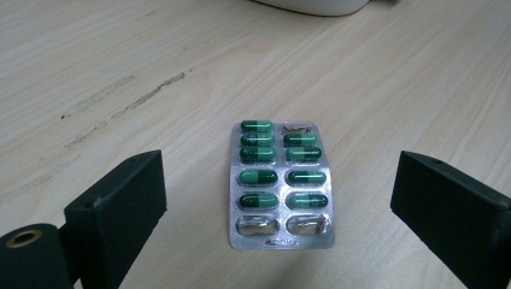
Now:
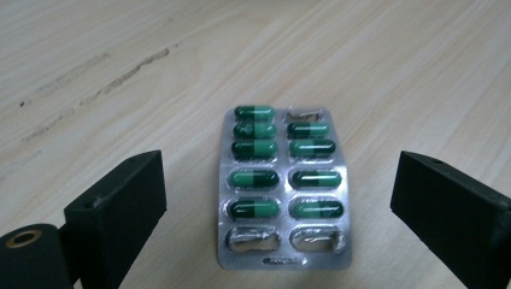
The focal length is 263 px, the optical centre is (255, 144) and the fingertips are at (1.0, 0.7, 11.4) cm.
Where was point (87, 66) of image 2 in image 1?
[116, 86]
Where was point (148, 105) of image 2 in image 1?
[169, 119]
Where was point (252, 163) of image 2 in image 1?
[256, 165]
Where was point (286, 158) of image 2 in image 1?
[282, 161]
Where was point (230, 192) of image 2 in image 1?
[239, 187]
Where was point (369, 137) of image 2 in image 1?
[349, 146]
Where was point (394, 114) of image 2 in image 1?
[369, 129]
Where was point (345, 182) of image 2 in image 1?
[329, 180]
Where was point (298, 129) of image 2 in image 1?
[292, 139]
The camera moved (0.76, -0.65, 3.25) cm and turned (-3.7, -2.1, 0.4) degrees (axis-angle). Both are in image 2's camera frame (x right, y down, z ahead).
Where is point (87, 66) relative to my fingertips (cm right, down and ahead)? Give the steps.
Match in image 1: (116, 86)
Lens distortion: small
With the camera's turn undone = (116, 86) rotated by (3.7, 2.1, -0.4) degrees = (126, 70)
Shift in x = 126 - 87 = 39 px
Pixels from centre = 126 - 255 = -129 px
Depth = (focal length × move right - pixels from centre × move ahead) / shift = (263 × 0.76 - (-129) × 3.25) / 39 = (199.88 - (-419.25)) / 39 = 619.13 / 39 = 15.9 cm
Right of the camera ≈ -10.3 cm
Down from the camera ≈ -4.8 cm
Offset = (right, down, depth) - fingertips = (-10.3, -4.8, 15.9) - (1.0, 0.7, 11.4) = (-11.3, -5.5, 4.5) cm
Would closing now pinch that exact spot? no
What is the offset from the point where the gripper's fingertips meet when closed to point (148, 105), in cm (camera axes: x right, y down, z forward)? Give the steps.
Match in image 1: (169, 119)
Lens distortion: small
With the camera's turn undone = (169, 119) rotated by (3.7, 2.1, -0.4) degrees = (179, 103)
Shift in x = 179 - 148 = 31 px
Pixels from centre = 179 - 255 = -76 px
Depth = (focal length × move right - pixels from centre × move ahead) / shift = (263 × 0.76 - (-76) × 3.25) / 31 = (199.88 - (-247)) / 31 = 446.88 / 31 = 14.4 cm
Right of the camera = (x - centre x) × depth / focal length = (148 - 255) × 14.4 / 263 = -5.9 cm
Down from the camera = (y - centre y) × depth / focal length = (105 - 144) × 14.4 / 263 = -2.1 cm
Offset = (right, down, depth) - fingertips = (-5.9, -2.1, 14.4) - (1.0, 0.7, 11.4) = (-6.9, -2.8, 3.0) cm
Would closing now pinch that exact spot? no
